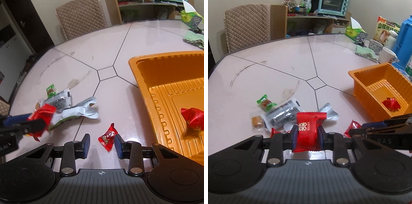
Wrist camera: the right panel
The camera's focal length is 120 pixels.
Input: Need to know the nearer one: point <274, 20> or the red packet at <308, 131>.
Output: the red packet at <308, 131>
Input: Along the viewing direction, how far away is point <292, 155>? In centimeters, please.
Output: about 20.6 cm
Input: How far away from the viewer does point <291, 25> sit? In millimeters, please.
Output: about 1221 mm
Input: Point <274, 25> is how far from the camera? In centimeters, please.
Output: about 101.2 cm
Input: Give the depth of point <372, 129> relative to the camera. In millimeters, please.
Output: about 153 mm
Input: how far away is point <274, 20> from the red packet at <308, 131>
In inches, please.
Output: about 50.6 in
